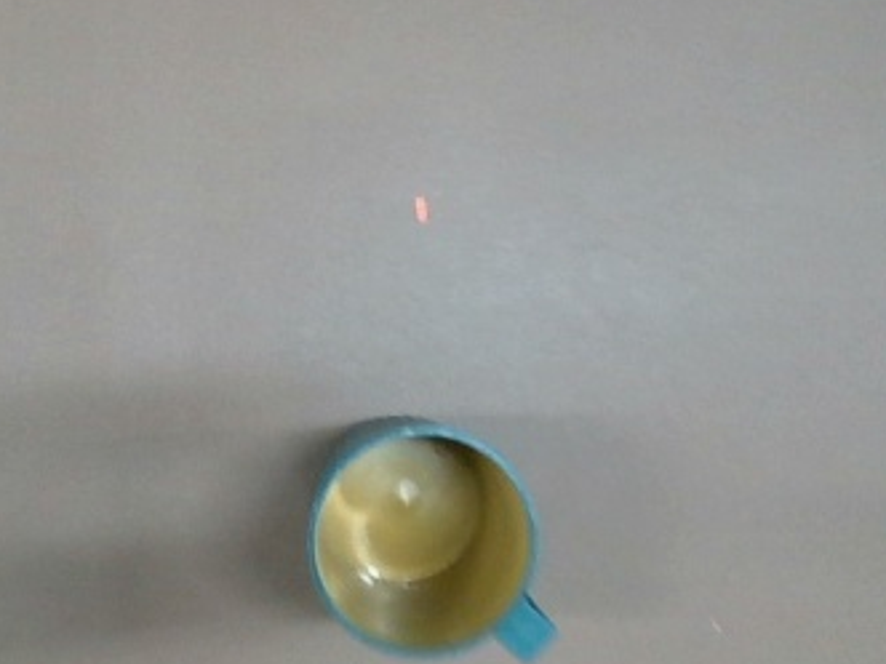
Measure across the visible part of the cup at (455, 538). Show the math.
Physical size ≈ 10.0 cm
Opposite edges: (311, 529), (538, 544)
Size in the image = √((538 - 311)² + (544 - 529)²) = 227 px
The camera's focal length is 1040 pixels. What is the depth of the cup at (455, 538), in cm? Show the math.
Depth = focal length · physical size / size in the image = 1040 · 10.0 / 227 = 45.8 cm
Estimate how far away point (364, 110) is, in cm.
45.5
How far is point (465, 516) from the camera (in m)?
0.454
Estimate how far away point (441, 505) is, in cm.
45.4
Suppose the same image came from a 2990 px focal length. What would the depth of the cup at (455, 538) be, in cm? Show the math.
Depth = focal length · physical size / size in the image = 2990 · 10.0 / 227 = 131.7 cm
